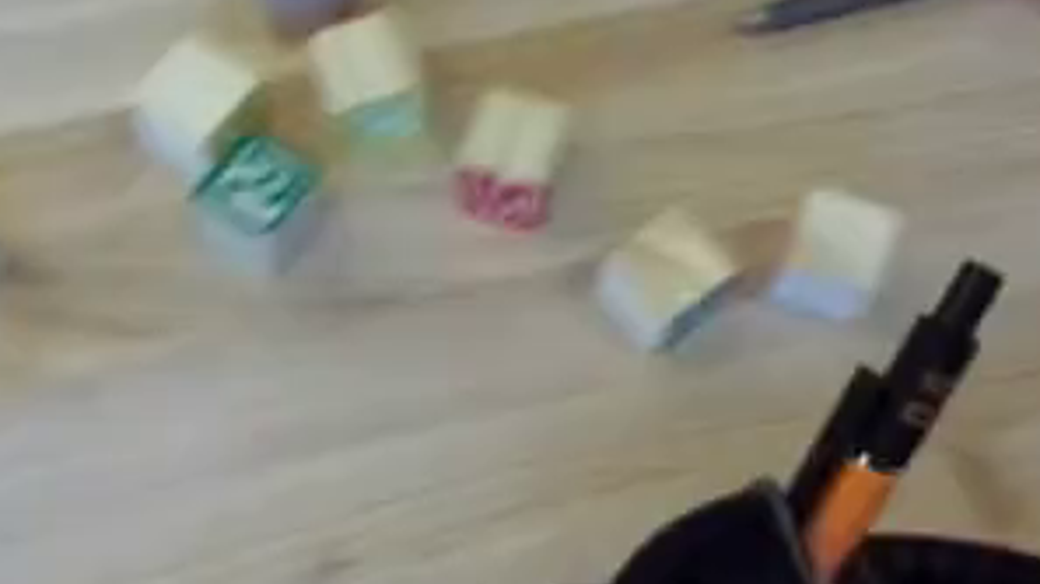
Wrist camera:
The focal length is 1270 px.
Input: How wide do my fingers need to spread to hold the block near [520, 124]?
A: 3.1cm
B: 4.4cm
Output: A
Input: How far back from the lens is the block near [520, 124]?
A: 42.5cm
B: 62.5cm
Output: A
